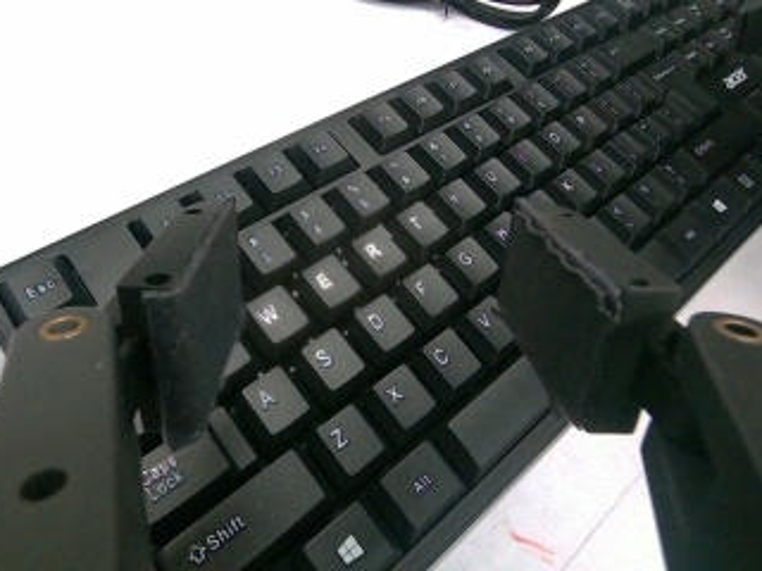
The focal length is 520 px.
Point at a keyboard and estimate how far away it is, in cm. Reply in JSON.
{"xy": [384, 419], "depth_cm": 13.6}
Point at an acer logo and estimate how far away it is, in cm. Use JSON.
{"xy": [739, 77], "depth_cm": 25.0}
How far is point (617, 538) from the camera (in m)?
0.149
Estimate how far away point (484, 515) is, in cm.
14.6
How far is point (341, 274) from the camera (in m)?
0.151
